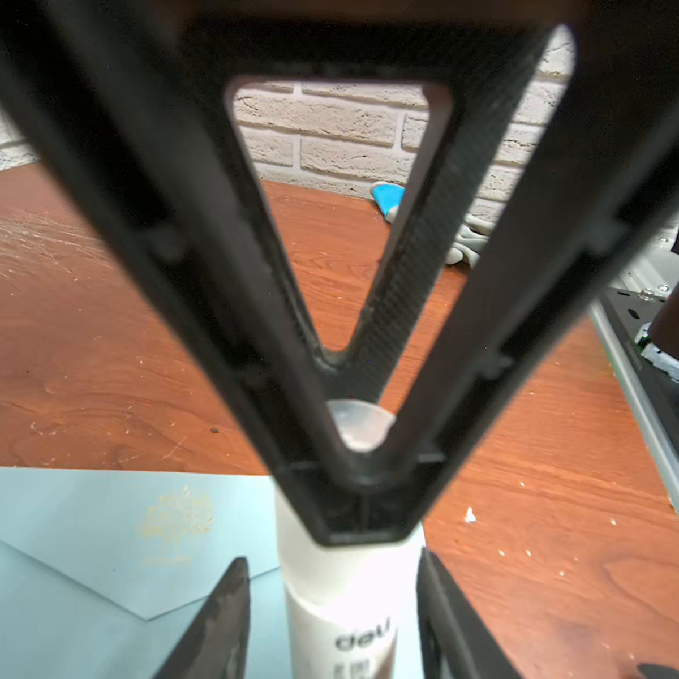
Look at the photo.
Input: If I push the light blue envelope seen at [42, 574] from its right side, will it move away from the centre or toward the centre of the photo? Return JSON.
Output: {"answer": "away from the centre"}
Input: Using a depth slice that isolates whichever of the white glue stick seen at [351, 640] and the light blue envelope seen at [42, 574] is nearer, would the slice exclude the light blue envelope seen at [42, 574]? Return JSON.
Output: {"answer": "yes"}
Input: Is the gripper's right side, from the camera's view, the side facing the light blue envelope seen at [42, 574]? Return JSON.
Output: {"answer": "no"}
